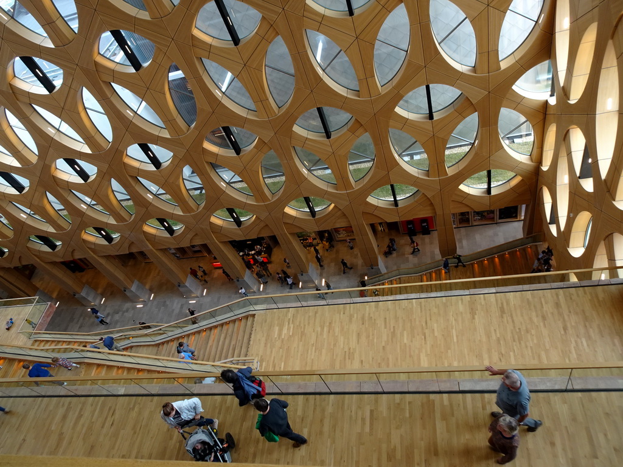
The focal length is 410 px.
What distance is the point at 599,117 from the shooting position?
10.9 m

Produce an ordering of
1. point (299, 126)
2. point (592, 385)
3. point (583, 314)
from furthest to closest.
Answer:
point (299, 126)
point (583, 314)
point (592, 385)

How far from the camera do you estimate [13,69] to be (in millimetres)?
17469

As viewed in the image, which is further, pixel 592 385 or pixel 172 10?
pixel 172 10

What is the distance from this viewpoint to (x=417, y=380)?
7957 mm

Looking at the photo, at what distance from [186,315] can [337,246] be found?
10.7 m

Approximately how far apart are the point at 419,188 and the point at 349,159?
369cm

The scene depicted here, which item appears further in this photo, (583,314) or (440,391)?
(583,314)

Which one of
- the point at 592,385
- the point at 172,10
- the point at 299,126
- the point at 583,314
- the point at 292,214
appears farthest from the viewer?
the point at 292,214

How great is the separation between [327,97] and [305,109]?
1107mm

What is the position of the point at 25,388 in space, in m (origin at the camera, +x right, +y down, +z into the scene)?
(-7.92, 4.30, 11.24)

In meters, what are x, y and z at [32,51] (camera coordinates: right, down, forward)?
(-11.02, -7.20, 16.05)

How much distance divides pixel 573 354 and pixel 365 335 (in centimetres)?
560

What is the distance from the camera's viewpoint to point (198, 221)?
22.9m

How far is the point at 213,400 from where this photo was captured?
9172mm

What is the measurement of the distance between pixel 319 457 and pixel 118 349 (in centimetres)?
1383

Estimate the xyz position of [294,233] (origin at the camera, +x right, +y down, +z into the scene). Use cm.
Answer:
(-97, -2, 2358)

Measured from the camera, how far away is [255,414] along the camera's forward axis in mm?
8578

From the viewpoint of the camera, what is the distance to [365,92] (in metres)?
15.5

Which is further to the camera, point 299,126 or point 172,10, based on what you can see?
point 299,126

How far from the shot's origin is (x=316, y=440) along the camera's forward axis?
791cm

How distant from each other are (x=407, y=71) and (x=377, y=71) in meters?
1.14

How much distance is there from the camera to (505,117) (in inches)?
640
